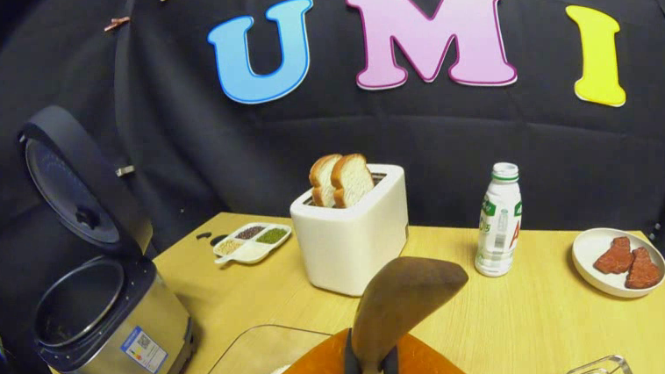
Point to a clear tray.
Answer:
(245, 366)

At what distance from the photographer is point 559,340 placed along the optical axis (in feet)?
0.700

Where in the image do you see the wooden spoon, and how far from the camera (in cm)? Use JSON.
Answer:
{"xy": [404, 299], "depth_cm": 8.0}

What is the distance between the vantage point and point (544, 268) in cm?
35.7

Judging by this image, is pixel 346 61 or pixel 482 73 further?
pixel 346 61

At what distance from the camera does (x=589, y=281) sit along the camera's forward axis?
27.1 centimetres

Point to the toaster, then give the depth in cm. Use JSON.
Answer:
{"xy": [352, 235], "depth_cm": 36.0}

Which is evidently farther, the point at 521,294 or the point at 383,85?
the point at 383,85

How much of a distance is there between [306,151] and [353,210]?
0.399 meters

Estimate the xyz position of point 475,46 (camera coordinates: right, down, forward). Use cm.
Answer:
(29.9, -36.1, 48.8)

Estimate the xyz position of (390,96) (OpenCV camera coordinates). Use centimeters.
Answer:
(12.7, -23.7, 60.1)

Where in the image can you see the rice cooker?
(109, 330)

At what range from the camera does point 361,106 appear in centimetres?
63.2

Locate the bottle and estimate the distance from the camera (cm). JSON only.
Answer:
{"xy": [498, 221], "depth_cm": 34.7}

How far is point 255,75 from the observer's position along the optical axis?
67.6cm

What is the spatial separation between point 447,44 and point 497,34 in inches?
4.85

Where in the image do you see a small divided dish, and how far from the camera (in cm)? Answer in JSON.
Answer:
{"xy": [249, 240], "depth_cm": 59.7}

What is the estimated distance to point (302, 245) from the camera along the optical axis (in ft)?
1.338

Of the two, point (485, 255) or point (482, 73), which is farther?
point (482, 73)

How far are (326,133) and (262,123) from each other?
7.41 inches

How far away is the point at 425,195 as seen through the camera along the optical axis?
0.654m

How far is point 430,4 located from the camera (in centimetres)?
48.3

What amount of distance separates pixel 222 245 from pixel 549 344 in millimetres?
644
